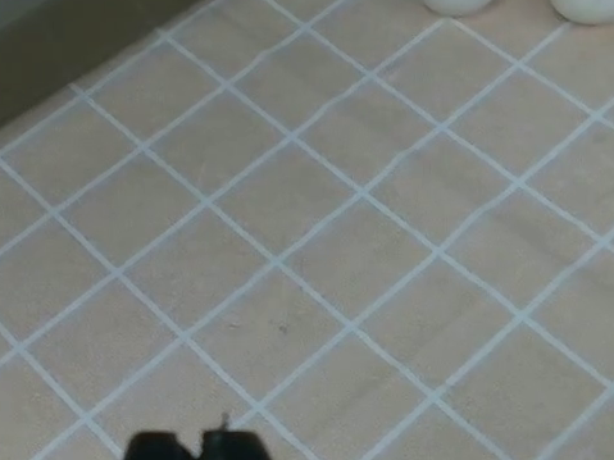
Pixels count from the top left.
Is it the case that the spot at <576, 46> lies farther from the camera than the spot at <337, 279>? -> Yes
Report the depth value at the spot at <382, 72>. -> Looks like 50.1 cm.
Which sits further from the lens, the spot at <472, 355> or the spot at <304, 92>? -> That would be the spot at <304, 92>.
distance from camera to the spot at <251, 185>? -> It's roughly 46.5 cm from the lens.
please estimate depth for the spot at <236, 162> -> Around 47.1 cm.
